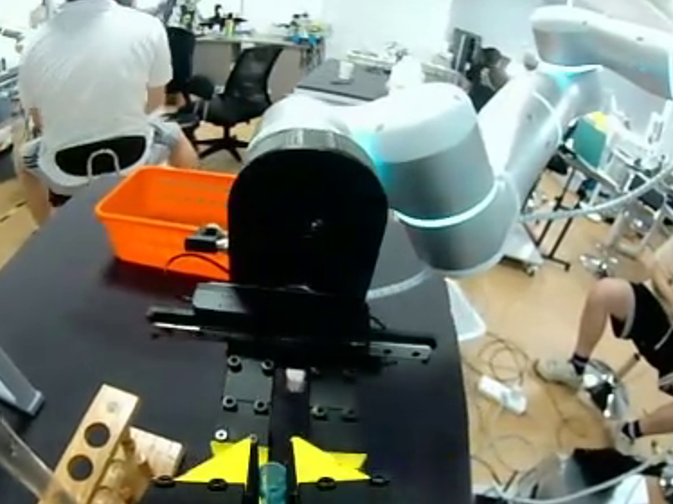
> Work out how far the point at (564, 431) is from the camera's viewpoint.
130.0cm
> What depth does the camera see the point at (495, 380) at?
142.7cm
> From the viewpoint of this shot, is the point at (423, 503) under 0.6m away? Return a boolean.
True
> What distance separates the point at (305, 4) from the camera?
420.5cm
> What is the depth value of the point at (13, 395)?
25.9cm
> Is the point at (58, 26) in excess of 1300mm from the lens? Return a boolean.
False
